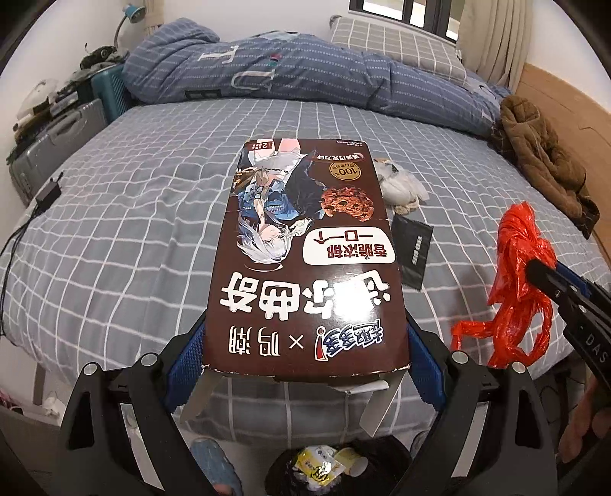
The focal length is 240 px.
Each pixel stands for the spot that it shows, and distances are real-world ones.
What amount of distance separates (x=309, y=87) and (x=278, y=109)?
14.7 centimetres

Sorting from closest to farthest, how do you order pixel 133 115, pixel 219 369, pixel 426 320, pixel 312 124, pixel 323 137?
pixel 219 369 → pixel 426 320 → pixel 323 137 → pixel 312 124 → pixel 133 115

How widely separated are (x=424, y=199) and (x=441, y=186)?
0.346 ft

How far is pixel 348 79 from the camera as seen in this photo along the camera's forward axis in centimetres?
61.1

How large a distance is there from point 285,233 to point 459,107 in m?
0.98

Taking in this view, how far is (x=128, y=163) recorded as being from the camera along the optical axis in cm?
36.7

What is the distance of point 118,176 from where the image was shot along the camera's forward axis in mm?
333

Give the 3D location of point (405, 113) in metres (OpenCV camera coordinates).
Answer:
(0.370, -0.495, 0.688)

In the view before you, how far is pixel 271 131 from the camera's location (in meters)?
0.48

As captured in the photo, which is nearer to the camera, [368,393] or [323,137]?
[368,393]

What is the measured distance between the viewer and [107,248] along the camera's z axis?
0.22 meters

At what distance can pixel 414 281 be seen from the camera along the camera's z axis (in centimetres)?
23.3

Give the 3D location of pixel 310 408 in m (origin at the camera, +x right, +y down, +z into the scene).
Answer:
(0.005, 0.126, 0.157)

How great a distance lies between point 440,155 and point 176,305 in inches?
25.57

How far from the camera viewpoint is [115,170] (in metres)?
0.35

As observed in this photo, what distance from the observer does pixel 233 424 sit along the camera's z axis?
15.0 centimetres

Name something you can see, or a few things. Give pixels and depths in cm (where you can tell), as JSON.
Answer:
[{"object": "blue slipper", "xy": [214, 458]}, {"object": "grey suitcase", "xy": [50, 145]}, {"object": "red bag", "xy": [516, 282]}, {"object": "big brown cookie box", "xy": [306, 260], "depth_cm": 10.6}, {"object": "charger cable", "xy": [42, 202]}]

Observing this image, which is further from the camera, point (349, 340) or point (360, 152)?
point (360, 152)
